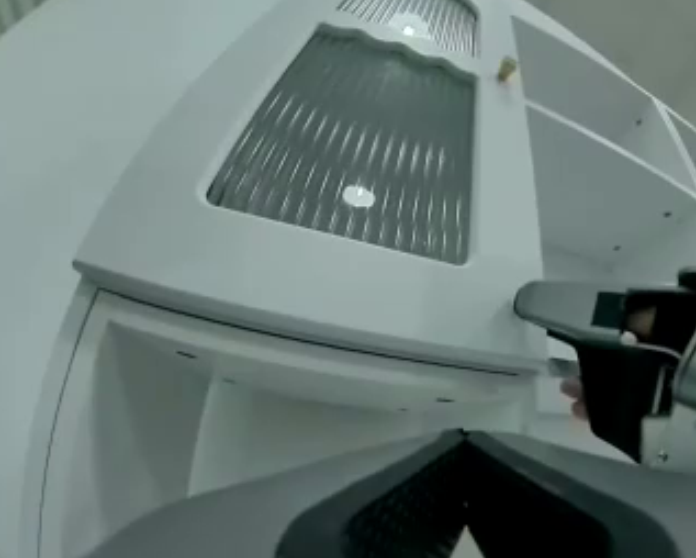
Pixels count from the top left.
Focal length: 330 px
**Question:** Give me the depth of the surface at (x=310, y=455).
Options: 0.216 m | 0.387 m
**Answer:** 0.387 m

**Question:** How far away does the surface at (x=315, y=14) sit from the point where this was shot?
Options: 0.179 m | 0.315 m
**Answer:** 0.315 m

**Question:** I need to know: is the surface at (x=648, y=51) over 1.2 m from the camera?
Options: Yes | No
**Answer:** Yes

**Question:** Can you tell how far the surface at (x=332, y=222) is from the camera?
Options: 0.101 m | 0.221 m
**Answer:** 0.221 m

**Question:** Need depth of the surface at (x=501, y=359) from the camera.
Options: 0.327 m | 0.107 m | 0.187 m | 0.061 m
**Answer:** 0.187 m

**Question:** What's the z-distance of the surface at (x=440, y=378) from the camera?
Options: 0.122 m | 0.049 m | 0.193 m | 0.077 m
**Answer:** 0.193 m

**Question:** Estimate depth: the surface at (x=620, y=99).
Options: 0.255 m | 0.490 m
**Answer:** 0.490 m

